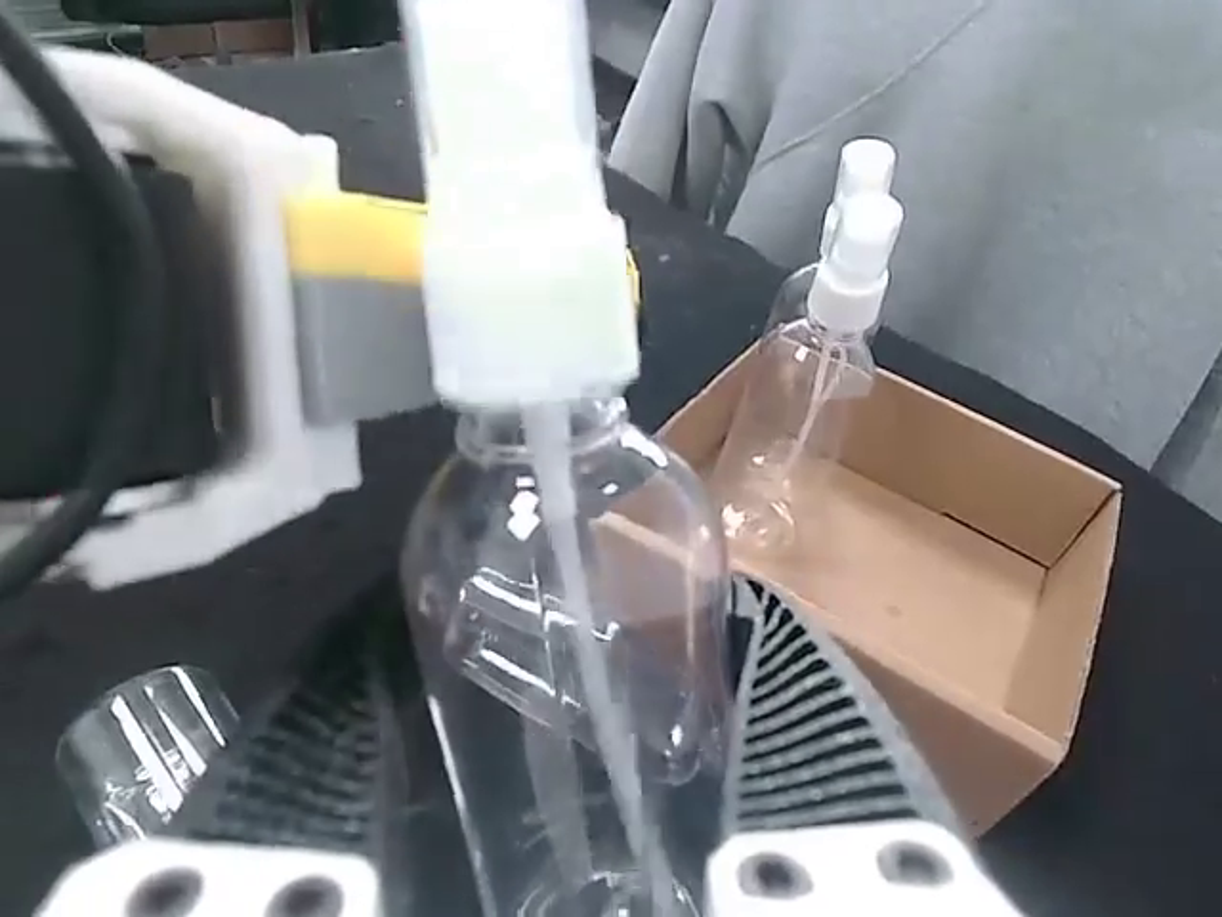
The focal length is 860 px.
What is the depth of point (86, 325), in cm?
8.0
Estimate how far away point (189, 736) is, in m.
0.23
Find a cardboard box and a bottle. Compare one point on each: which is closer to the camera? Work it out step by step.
Cardboard box: at (961, 581), depth ≈ 34.1 cm
Bottle: at (812, 363), depth ≈ 30.7 cm
Comparison: 30.7 < 34.1
Answer: bottle
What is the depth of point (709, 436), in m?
0.37
